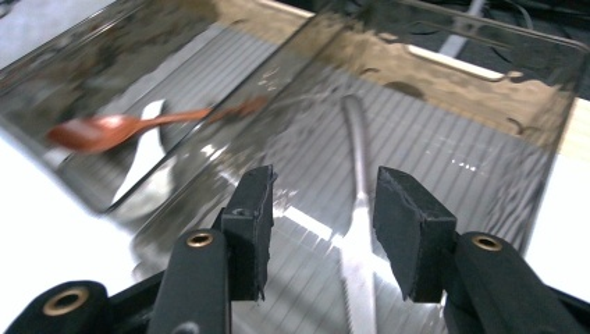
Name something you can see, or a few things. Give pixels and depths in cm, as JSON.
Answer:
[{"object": "red-brown spoon", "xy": [105, 130], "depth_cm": 25.4}, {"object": "metal utensil", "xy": [358, 152], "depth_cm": 24.8}]

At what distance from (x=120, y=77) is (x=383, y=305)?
0.320m

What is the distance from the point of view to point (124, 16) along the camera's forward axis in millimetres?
287

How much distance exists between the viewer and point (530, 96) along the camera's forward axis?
0.232 m

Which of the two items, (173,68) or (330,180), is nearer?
(330,180)

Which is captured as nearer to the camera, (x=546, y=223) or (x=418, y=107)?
(x=546, y=223)

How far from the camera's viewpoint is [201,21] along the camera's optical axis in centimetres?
36.3

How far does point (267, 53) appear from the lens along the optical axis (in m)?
0.334

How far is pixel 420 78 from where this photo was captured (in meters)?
0.278

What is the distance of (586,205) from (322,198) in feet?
0.617

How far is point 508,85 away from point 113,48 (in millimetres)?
352

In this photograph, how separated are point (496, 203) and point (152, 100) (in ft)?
1.040

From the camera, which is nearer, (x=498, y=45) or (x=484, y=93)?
(x=498, y=45)

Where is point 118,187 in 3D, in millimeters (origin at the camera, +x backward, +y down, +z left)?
(-257, 17, 150)

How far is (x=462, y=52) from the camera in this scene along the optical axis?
9.51 inches

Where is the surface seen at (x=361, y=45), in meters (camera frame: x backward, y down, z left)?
(-0.276, -0.111, -0.061)

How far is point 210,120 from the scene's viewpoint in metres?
0.190

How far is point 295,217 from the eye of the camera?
22.8cm
